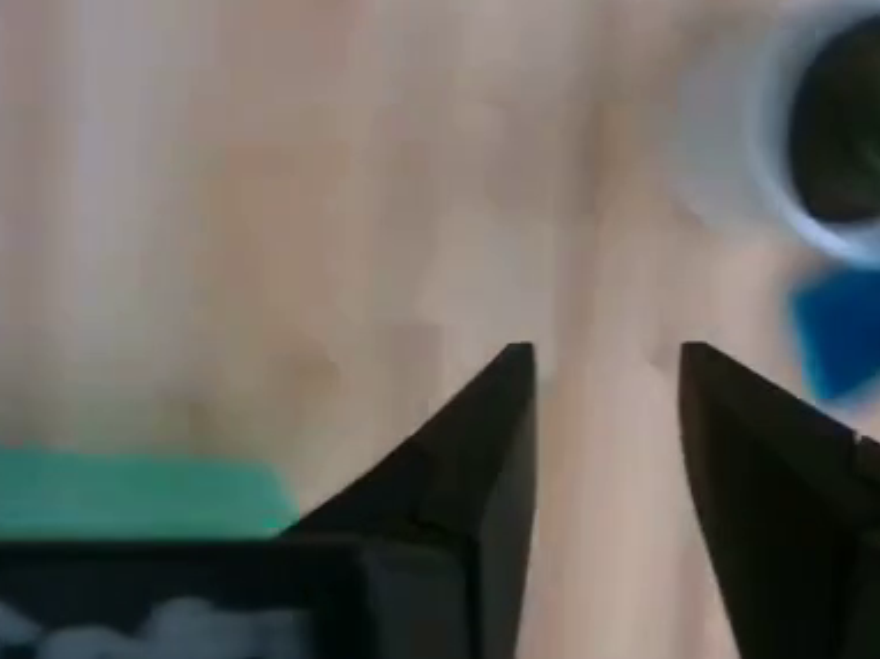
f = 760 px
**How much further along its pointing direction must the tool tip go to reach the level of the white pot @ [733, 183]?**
17.5 cm.

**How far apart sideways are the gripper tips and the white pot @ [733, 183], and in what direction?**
Right by 5.6 cm.

